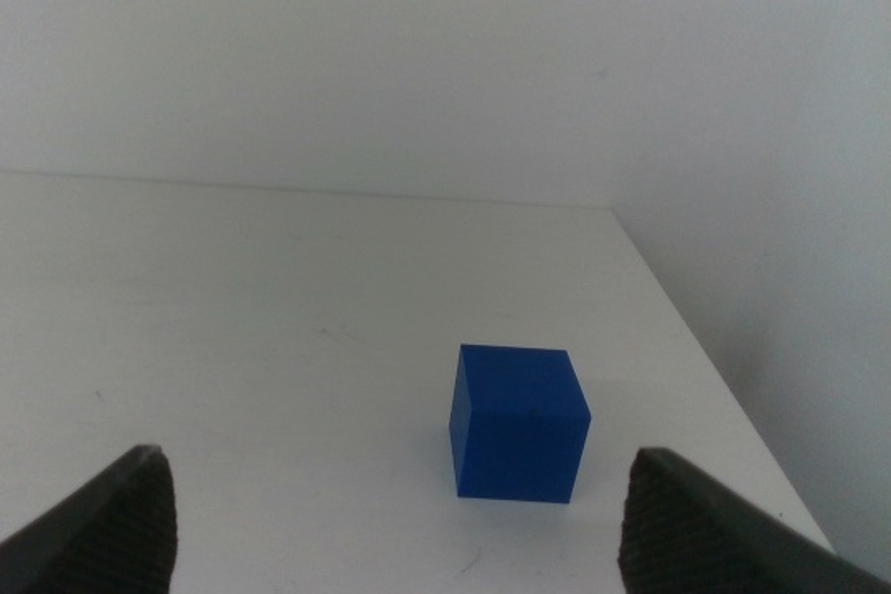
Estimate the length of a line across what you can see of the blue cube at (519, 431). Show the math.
Actual span ~ 7.0 cm
Edge pixels: (515, 500), (524, 349)
Apparent span = sqrt((524 - 515)**2 + (500 - 349)**2) = 151 px
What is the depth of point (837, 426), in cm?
53.0
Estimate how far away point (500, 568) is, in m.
0.31
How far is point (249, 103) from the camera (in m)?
0.62
